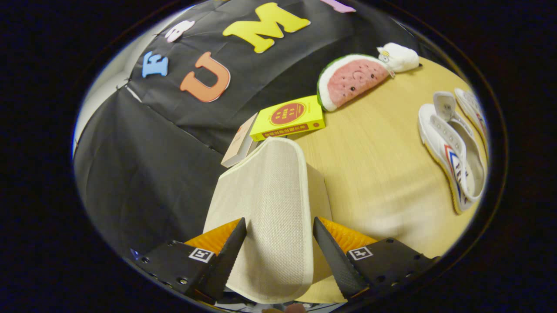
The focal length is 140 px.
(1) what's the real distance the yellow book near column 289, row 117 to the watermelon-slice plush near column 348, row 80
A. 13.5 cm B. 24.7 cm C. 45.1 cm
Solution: B
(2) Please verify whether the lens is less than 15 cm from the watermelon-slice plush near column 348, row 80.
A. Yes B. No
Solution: B
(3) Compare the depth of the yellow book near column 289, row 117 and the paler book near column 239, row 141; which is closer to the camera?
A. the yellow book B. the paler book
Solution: A
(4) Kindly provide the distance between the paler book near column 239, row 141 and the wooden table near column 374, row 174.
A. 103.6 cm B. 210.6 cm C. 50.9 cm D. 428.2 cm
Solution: C
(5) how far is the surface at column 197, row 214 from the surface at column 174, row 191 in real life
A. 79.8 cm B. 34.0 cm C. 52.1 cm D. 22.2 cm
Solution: D
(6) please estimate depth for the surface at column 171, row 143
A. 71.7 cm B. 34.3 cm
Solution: A
